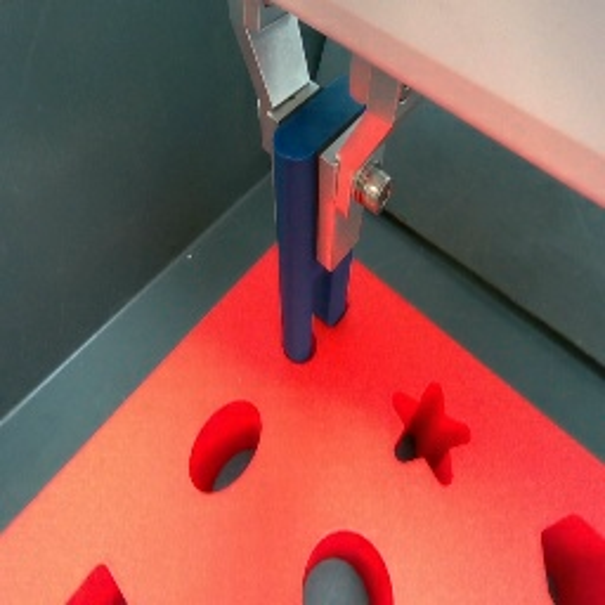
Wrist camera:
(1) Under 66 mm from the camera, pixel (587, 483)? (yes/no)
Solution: No
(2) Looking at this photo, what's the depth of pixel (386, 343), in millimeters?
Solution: 194
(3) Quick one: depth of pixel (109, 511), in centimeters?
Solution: 15.5
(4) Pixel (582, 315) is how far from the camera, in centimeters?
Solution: 24.0
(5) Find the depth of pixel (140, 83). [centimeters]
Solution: 22.9
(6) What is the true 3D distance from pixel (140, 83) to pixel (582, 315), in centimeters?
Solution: 30.6
